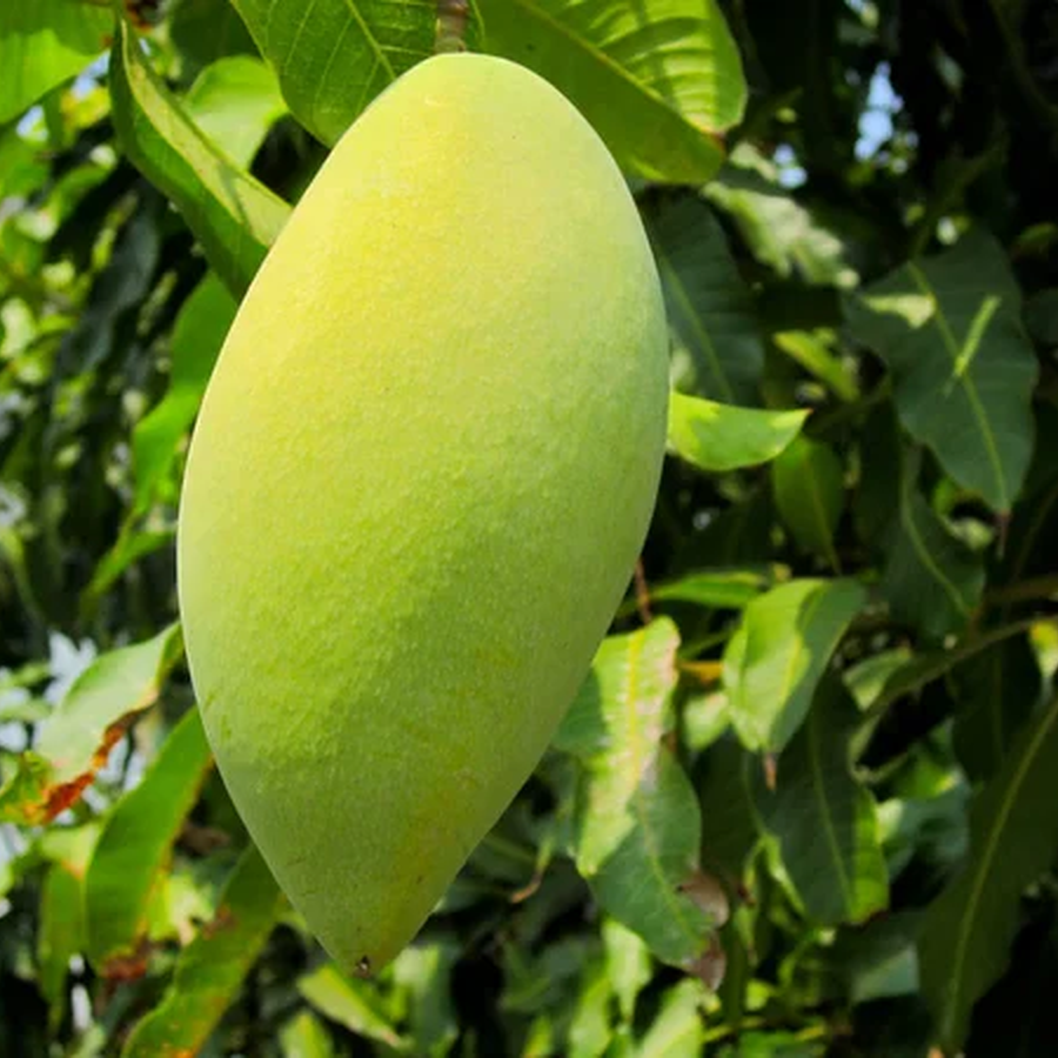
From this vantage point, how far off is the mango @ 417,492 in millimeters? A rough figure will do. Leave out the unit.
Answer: 434
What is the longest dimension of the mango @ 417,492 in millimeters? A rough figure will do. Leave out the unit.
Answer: 155
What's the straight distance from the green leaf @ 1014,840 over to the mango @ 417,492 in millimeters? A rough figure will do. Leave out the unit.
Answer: 466
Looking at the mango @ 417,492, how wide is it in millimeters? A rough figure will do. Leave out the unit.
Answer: 78
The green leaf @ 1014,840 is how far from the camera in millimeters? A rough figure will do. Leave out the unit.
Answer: 853
